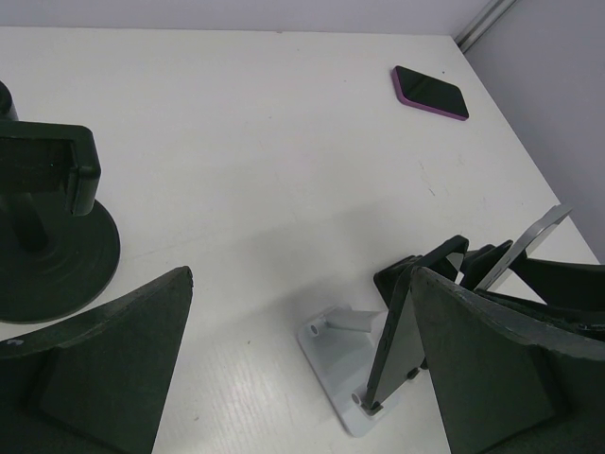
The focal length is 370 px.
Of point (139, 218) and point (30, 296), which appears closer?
point (30, 296)

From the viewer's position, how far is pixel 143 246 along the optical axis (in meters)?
0.32

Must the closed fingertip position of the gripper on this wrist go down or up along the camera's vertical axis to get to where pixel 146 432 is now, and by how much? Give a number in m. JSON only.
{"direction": "down", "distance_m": 0.041}

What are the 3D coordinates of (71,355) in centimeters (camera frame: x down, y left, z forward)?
(2.5, 4.7, 7.4)

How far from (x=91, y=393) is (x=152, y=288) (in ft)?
0.13

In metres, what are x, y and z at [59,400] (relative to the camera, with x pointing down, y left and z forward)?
(0.032, 0.047, 0.070)

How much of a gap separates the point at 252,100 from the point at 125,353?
15.43 inches

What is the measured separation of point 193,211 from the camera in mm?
352

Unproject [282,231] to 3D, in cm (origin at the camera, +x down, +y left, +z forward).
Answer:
(-0.2, 2.4, 38.5)

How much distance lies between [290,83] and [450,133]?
0.27 metres

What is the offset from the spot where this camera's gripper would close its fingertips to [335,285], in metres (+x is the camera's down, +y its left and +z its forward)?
(0.037, -0.033, 0.236)

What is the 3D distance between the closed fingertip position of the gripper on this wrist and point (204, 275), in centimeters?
20.5

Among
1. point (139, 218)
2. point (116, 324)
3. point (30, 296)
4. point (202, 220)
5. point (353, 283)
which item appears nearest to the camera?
point (116, 324)

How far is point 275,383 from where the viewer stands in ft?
1.05

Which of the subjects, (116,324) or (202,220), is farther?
(202,220)

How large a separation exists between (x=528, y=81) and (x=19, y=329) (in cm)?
82.3

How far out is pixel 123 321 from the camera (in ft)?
0.31

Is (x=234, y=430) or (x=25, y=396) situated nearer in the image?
(x=25, y=396)

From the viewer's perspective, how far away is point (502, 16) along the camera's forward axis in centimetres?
68.9

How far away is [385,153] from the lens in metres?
0.50

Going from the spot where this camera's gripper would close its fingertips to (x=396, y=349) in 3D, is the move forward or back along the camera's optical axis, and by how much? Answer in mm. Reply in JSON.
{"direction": "forward", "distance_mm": 106}

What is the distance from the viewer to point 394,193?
0.48 metres

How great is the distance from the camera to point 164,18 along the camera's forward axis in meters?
0.42

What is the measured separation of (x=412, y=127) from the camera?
1.806 ft

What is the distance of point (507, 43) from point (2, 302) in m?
0.84

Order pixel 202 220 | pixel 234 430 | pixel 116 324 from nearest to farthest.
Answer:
pixel 116 324 → pixel 234 430 → pixel 202 220

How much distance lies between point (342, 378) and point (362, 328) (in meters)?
0.08
